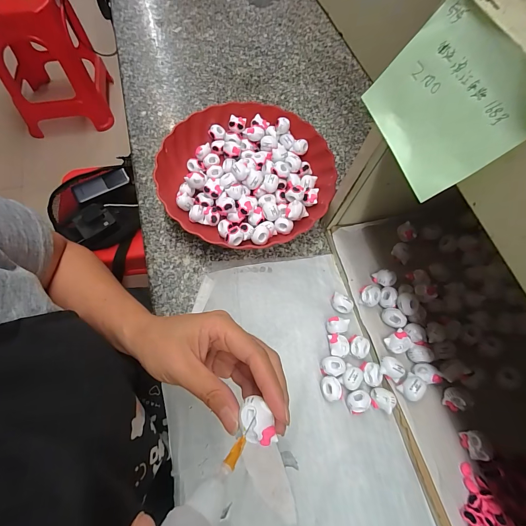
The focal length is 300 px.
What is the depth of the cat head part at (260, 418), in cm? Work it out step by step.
Opposite edges: (255, 395), (263, 446)
Physical size ≈ 3.0 cm
Size in the image = √((263 − 255)² + (446 − 395)²) = 52 px
Depth = focal length × physical size / size in the image = 300 × 3.0 / 52 = 17.3 cm
